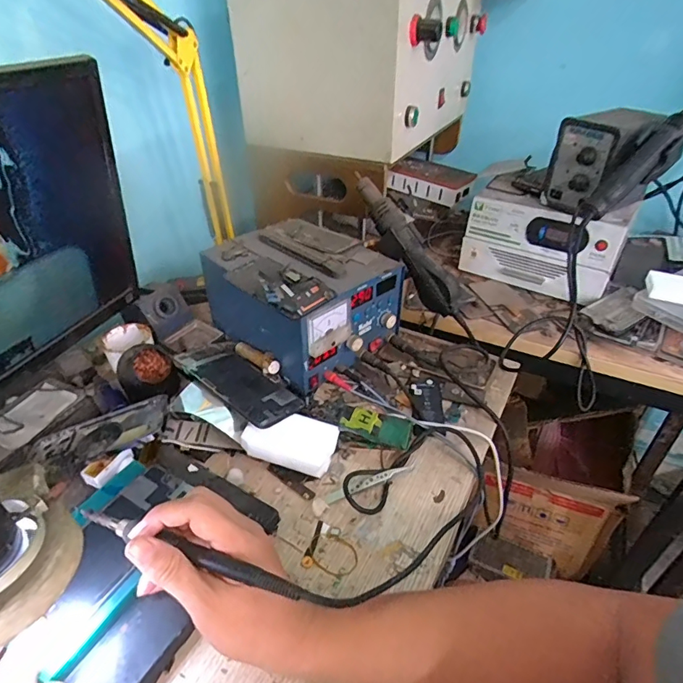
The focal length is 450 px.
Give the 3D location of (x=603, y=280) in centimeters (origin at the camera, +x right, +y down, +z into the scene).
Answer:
(42.4, -9.8, 72.9)

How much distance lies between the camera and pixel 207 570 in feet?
1.039

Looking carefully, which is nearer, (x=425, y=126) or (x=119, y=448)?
(x=119, y=448)

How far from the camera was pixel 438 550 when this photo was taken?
0.426 metres

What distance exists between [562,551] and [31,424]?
1.069m

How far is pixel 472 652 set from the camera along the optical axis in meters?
0.316

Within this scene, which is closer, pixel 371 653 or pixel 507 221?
pixel 371 653

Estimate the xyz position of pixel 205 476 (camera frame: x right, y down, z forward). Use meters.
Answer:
(-0.142, 0.141, 0.472)

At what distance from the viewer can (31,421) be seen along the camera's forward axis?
0.538 metres

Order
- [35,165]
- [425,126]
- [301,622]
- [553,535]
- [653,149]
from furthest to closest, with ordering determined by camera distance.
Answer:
1. [553,535]
2. [425,126]
3. [653,149]
4. [35,165]
5. [301,622]

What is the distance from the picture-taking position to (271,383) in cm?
56.4

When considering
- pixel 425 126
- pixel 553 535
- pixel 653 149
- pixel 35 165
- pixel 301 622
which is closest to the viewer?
pixel 301 622

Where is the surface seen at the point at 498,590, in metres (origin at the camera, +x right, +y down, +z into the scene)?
(0.119, 0.189, 0.343)

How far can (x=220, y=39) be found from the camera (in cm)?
82.2

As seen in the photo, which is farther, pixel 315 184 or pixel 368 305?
pixel 315 184

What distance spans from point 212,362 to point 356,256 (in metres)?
0.236

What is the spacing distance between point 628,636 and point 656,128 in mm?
607

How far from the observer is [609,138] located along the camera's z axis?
0.621 m

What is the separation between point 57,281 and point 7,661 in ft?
1.233

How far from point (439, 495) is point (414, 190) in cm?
70.7

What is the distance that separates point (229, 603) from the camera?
1.003 ft

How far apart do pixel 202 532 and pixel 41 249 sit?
0.371 meters

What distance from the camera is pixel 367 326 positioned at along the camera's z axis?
614mm
